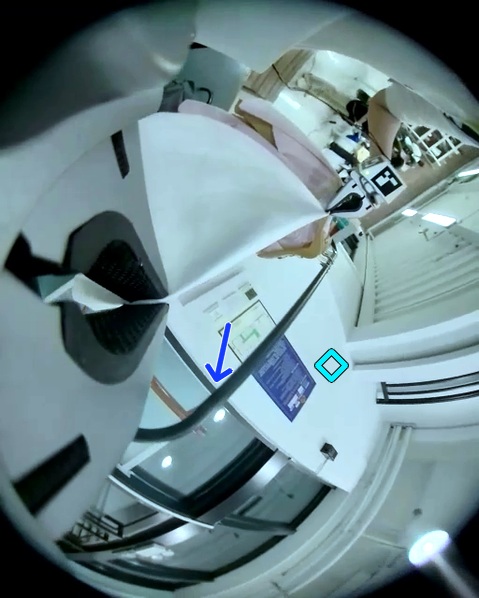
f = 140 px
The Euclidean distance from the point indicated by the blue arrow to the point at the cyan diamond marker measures 932 millimetres.
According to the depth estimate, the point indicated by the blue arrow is 579 millimetres from the camera.
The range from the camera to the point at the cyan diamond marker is 950 millimetres.
